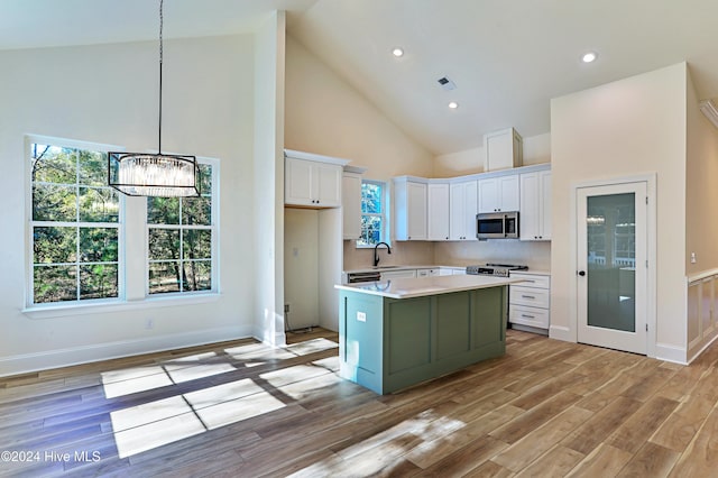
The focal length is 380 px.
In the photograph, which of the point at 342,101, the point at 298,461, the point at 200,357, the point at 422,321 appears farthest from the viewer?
the point at 342,101

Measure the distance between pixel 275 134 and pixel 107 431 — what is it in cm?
347

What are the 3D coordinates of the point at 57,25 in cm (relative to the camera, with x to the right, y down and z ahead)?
(-277, -196, 353)

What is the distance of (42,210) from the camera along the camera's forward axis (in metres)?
3.96

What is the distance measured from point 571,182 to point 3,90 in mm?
6256

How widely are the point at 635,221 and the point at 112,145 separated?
19.6ft

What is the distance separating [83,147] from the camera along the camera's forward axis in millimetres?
4156

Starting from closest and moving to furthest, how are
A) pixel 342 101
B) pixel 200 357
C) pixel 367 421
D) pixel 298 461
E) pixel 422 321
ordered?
pixel 298 461 < pixel 367 421 < pixel 422 321 < pixel 200 357 < pixel 342 101

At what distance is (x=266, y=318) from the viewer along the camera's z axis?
4.95 m

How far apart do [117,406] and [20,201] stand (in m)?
2.30

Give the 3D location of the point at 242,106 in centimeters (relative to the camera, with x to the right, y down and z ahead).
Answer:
(-158, -181, 523)

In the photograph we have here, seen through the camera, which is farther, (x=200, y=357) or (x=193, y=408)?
(x=200, y=357)

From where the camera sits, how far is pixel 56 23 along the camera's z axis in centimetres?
349

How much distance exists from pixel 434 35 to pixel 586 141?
230 centimetres

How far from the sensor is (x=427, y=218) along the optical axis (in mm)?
6781

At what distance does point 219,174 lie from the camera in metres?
5.05

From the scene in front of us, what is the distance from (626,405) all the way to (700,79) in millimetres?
3659

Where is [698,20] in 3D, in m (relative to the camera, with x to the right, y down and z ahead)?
(3.18, -2.05, 3.60)

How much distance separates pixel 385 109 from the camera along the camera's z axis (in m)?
6.61

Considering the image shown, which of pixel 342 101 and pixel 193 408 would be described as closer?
pixel 193 408

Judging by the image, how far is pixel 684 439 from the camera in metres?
2.61

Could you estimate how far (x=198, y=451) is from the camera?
8.00 feet

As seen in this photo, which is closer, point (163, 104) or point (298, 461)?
point (298, 461)
